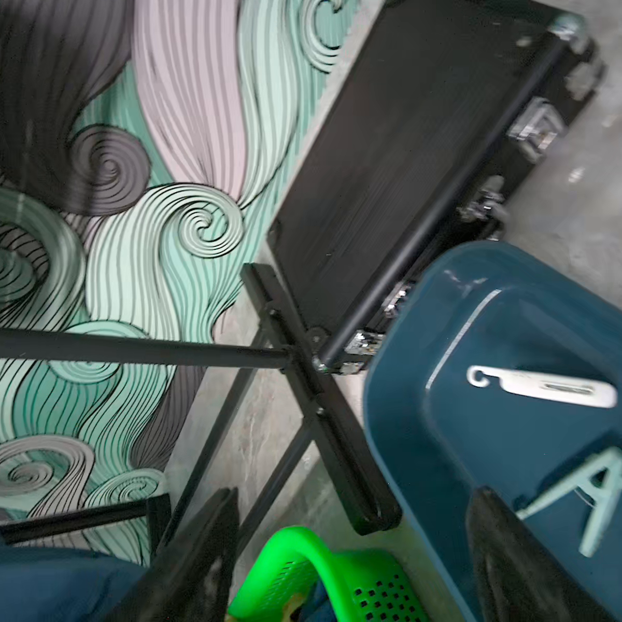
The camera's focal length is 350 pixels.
**Going by the picture, should the black case @ <458, 66> be shifted right or left to make it more off-centre? Return JSON.**
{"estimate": "right"}

**In standard image coordinates, is the x value of the blue tub @ <455, 437> less than half the image width? Return JSON.**
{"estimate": "no"}

